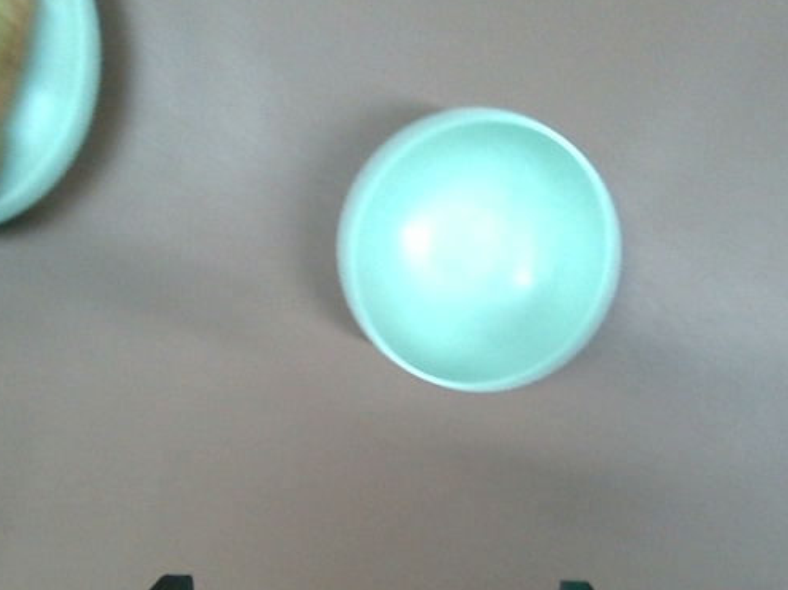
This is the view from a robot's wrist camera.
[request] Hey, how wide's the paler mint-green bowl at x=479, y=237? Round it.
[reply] Approximately 0.14m.
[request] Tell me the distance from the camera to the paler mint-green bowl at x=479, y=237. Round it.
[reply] Approximately 0.35m.
